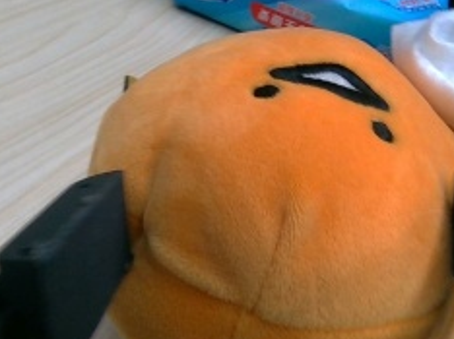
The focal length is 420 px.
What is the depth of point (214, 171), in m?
0.080
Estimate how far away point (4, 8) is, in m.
0.270
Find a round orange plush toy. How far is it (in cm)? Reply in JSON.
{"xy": [288, 155], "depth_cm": 8.0}
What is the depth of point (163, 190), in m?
0.084
